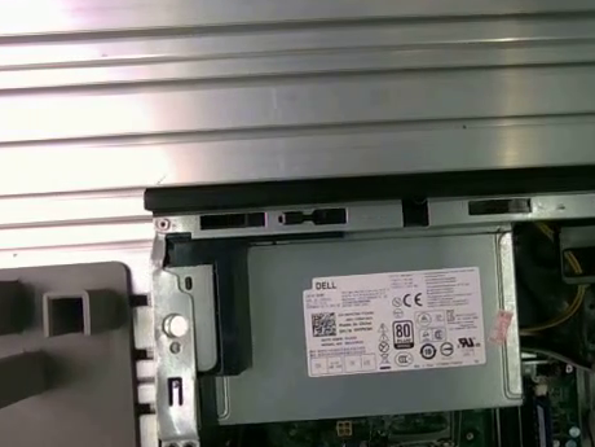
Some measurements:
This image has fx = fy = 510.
Tell me the distance from the viewpoint to point (12, 367). Spell it out.
Thirty-four centimetres
If you measured straight from point (311, 371) to point (488, 1) with a ruler, what would you get? Spell it out.
Thirty-three centimetres
So how far away from us is point (356, 160) in this picture? Spell it out.
Thirty-nine centimetres
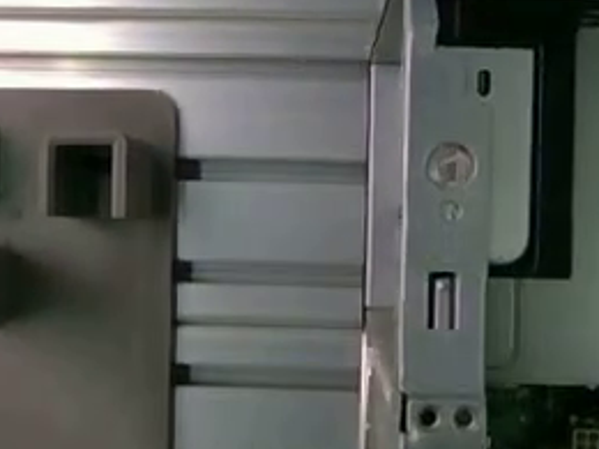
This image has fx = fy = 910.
Tell me the distance from the viewpoint to point (270, 95). Spell it out.
Thirty-five centimetres
If you measured straight from point (91, 408) to point (514, 19) with a ruler, what would you get? Spell it out.
Twenty-four centimetres
So how far away from us is point (199, 70) in this picture? Spell it out.
Thirty-five centimetres
